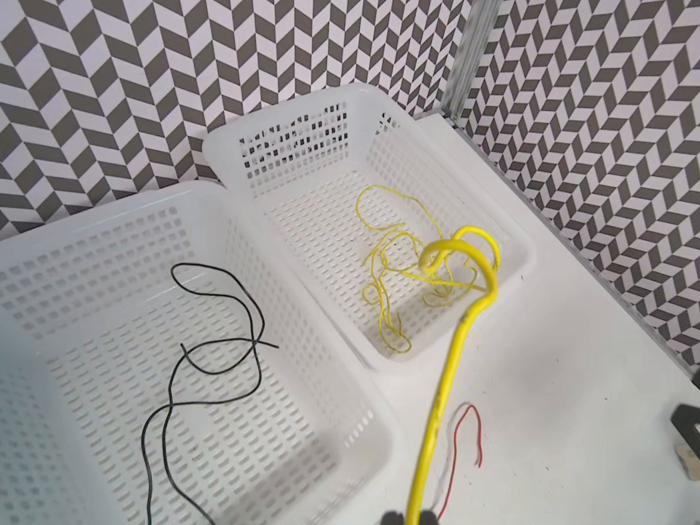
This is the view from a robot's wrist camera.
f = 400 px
Depth check: which is nearer the camera, the spot at 300,101 or the spot at 170,320?
Answer:
spot at 170,320
Can you tell how much farther the camera is from the spot at 546,112 than from the spot at 47,167? Give it in centimeters. Round it. Number only.
Answer:
18
Say whether the spot at 279,159 sits closer to the lens than the spot at 136,208 does. Return a boolean.
Answer:
false
What distance is the spot at 646,153 from the camera at? Give it in centimeters. Round it. Number only.
Answer:
54
In the actual world, the spot at 300,101 is how far from the spot at 546,112? Give it in centimeters. Round it. Number only.
Answer:
40
